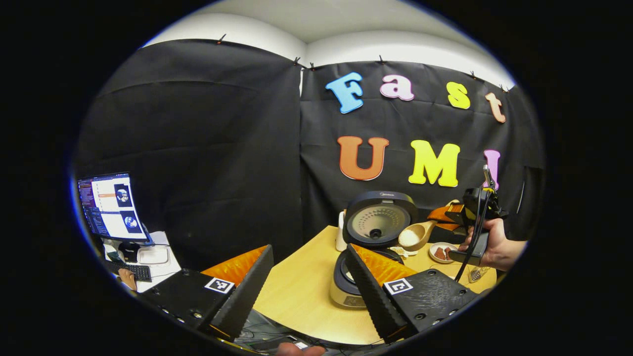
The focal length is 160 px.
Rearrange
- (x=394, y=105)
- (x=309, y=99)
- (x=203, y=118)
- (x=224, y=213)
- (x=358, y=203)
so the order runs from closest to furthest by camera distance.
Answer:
(x=358, y=203), (x=203, y=118), (x=224, y=213), (x=394, y=105), (x=309, y=99)

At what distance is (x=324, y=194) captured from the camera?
3.436 feet

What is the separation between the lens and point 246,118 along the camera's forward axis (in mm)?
722

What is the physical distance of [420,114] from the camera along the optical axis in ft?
2.35

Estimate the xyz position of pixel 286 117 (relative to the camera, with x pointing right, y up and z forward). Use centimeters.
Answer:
(-19.0, 45.1, 93.6)

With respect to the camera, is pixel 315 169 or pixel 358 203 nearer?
pixel 358 203

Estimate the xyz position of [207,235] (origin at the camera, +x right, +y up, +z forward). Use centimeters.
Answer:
(-54.3, -31.6, 60.6)

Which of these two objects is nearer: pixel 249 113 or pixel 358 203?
pixel 358 203

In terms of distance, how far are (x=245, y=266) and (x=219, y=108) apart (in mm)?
792

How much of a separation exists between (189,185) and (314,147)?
79.2cm

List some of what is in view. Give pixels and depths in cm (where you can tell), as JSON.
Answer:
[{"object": "wooden spoon", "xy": [416, 236]}, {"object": "wooden table", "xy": [297, 292], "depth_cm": 38.3}, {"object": "laptop", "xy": [112, 205]}, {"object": "black rice cooker", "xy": [346, 292], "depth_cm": 28.7}]

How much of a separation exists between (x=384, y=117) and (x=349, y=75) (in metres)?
0.44

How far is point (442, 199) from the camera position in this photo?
0.70 metres

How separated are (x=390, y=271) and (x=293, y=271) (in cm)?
53.5

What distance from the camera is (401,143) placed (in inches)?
31.86

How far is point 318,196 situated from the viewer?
107.7 centimetres

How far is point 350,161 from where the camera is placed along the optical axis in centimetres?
96.1

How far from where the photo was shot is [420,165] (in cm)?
76.9
